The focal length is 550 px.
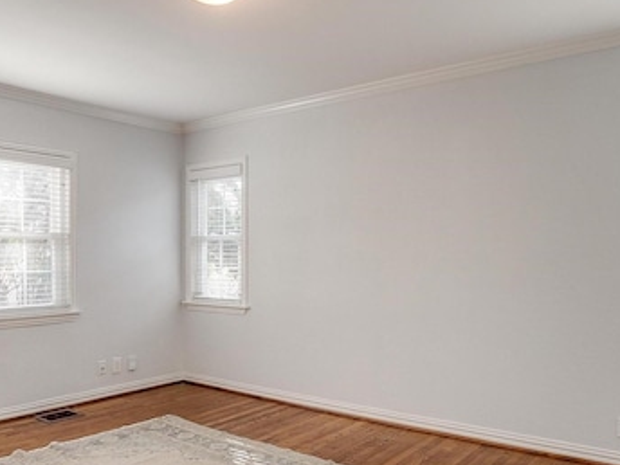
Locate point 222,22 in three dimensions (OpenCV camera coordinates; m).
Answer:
(-0.51, -1.21, 3.31)

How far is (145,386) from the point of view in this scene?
532 centimetres

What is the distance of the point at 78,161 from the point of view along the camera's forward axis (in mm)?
4925

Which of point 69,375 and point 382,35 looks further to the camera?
point 69,375

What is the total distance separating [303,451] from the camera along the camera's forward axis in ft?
11.9

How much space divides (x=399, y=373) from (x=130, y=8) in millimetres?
3104

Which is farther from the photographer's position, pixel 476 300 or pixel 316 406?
pixel 316 406

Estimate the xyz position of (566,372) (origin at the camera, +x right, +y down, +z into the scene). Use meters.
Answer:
(1.66, 0.91, 3.58)

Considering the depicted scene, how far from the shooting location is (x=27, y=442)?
372 centimetres

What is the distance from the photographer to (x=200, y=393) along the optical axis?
5.17 meters

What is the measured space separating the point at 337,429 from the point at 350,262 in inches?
52.8

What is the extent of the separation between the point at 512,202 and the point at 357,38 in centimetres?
151

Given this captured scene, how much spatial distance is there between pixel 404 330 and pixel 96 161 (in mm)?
3133

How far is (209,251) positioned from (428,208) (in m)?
2.42

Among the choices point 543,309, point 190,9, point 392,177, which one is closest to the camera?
point 190,9

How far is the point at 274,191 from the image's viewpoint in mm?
5101

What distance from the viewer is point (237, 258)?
5404 mm

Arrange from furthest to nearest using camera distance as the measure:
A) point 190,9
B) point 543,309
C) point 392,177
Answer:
point 392,177 > point 543,309 > point 190,9

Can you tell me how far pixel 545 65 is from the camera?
3771 millimetres

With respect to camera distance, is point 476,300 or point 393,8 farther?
point 476,300

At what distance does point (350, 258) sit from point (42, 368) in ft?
9.07

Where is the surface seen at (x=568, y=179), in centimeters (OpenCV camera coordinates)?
(166, -33, 364)

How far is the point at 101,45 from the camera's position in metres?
3.63
